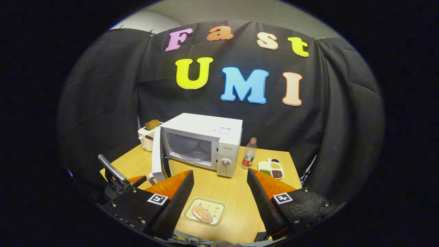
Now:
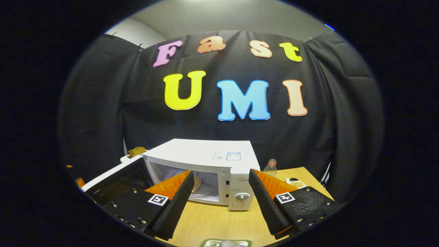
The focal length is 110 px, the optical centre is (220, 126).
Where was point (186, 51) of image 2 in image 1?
[196, 38]
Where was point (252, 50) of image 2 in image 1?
[259, 41]
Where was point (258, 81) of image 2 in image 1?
[260, 70]
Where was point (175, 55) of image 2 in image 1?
[186, 41]
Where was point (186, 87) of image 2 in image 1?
[195, 71]
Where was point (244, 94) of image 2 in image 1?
[245, 80]
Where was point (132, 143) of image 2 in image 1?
[147, 117]
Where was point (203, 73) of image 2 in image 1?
[211, 59]
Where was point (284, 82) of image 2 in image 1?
[284, 74]
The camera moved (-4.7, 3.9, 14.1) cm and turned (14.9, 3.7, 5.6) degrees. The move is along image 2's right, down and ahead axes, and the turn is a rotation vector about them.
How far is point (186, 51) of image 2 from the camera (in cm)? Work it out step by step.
In image 1: (196, 38)
Lens distortion: too large to triangulate
Estimated depth: about 66.7 cm
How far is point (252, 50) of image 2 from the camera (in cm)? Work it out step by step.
In image 1: (259, 41)
Lens distortion: too large to triangulate
Estimated depth: about 62.6 cm
